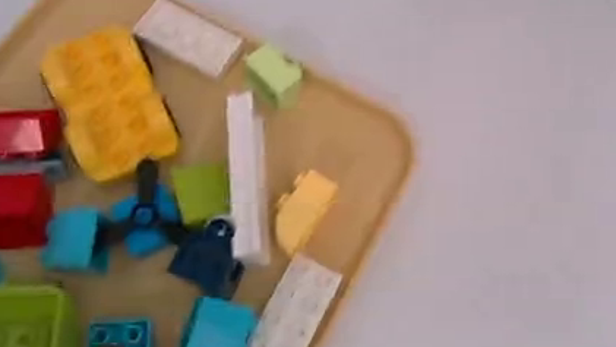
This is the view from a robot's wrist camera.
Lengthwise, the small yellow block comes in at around 48 mm.
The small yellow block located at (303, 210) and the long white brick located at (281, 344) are 76 mm apart.
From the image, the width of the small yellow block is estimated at 27 mm.
